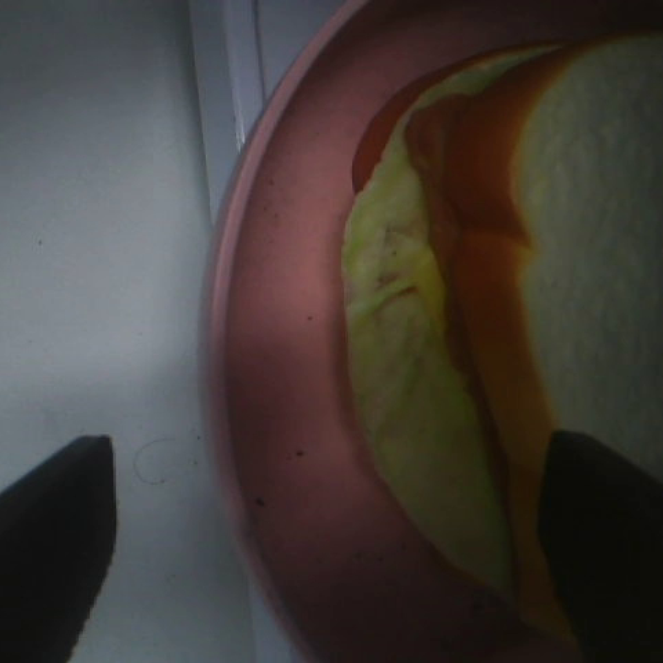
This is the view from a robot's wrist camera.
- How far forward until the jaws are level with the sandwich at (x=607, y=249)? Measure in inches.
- 2.1 in
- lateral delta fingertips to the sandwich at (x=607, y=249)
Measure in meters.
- 0.065 m to the right
